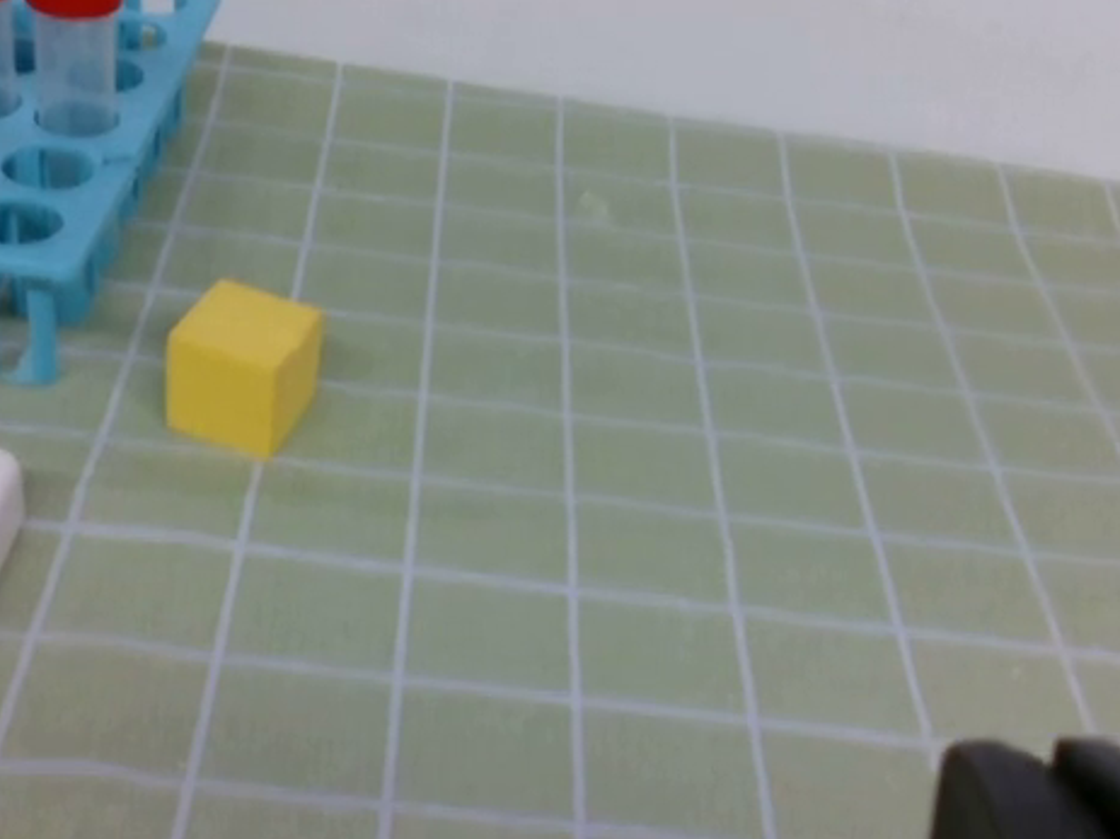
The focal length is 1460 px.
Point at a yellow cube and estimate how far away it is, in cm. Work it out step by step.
Position in the image: (240, 363)
Edge pixels: (216, 442), (265, 290)
Size in the image = √((265 − 216)² + (442 − 290)²) = 160 px
Actual size ≈ 4.9 cm
Depth = focal length × actual size ÷ size in the image = 1460 × 4.9 ÷ 160 = 44.7 cm
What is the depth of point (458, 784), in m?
0.36
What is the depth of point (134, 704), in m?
0.37
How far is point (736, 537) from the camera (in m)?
0.45
